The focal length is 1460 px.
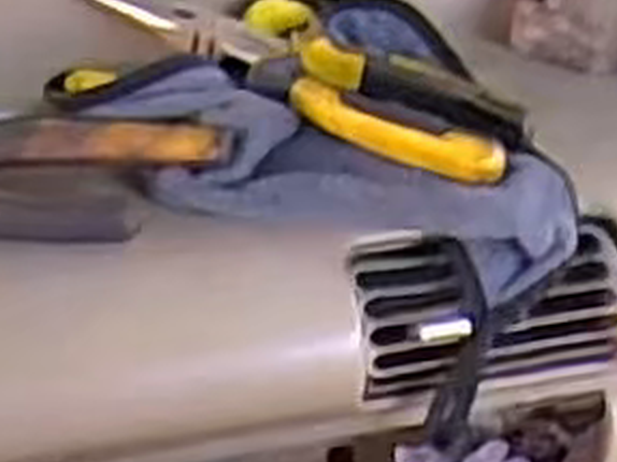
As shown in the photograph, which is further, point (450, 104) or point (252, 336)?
point (450, 104)

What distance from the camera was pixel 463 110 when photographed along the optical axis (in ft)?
1.852

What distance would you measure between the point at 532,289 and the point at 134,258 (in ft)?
0.468

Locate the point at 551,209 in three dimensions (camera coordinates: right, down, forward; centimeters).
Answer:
(8.7, -0.8, 52.7)

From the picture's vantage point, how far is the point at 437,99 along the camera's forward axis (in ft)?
1.865

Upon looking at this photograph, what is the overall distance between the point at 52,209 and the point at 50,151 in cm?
2.6

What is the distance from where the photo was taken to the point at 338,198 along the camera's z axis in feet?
1.724

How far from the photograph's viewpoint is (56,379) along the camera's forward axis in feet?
1.656

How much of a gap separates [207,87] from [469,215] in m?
0.110

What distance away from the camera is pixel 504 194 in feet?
1.741

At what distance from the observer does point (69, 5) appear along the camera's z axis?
1.943 feet

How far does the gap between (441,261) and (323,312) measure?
0.157 ft

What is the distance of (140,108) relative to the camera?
0.544 m

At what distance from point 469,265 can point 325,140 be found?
76mm

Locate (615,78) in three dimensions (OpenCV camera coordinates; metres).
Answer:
(0.125, -0.062, 0.603)

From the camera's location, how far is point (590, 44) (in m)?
0.593

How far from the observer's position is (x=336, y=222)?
20.50 inches

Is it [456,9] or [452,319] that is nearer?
[452,319]

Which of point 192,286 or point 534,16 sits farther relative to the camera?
point 534,16

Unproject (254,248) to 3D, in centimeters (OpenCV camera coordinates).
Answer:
(-1.9, 0.6, 51.8)
